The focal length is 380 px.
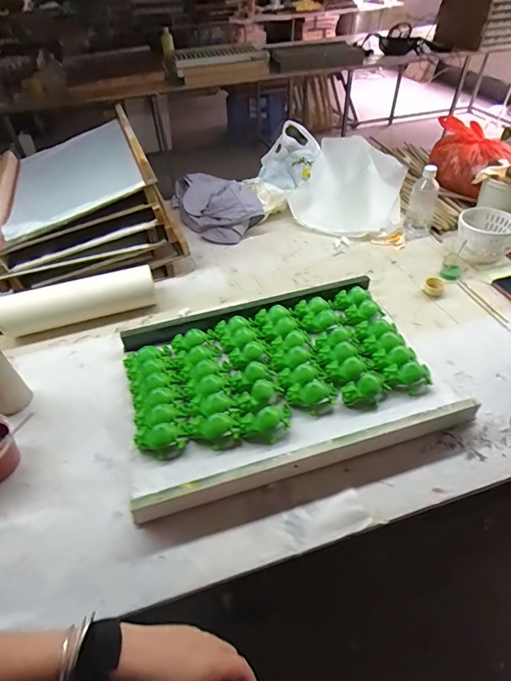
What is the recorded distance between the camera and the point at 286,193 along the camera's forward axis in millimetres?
1190

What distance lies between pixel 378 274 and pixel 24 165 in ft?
3.664

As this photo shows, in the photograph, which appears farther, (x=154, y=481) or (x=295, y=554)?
(x=154, y=481)

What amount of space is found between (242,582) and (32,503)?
2.822 feet

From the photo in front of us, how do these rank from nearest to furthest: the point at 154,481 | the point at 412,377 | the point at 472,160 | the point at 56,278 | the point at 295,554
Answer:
the point at 295,554 → the point at 154,481 → the point at 412,377 → the point at 56,278 → the point at 472,160

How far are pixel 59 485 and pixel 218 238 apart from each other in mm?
784

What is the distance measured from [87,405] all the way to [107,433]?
91 mm

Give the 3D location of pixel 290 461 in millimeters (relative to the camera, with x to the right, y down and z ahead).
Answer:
(54, 186, 593)

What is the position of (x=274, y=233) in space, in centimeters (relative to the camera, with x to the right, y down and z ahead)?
(5.9, -32.3, 116.4)

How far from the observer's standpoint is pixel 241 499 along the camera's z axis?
0.606 metres

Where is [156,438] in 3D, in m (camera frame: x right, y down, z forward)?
(-0.168, 0.165, 0.650)

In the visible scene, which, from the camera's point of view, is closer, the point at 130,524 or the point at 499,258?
the point at 130,524

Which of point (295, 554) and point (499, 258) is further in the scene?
point (499, 258)

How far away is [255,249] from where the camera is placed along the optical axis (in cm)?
111.1

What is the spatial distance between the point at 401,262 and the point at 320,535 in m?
0.742

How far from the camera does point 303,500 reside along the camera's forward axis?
0.608 meters

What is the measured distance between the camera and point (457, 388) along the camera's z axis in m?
0.728

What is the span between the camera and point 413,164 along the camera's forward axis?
1.460 meters

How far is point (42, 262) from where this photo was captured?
902 millimetres

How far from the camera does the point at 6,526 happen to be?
0.592 m

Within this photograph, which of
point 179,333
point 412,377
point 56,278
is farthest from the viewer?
point 56,278

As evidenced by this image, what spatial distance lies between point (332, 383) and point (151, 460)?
35.7 centimetres

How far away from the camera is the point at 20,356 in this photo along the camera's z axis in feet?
2.844
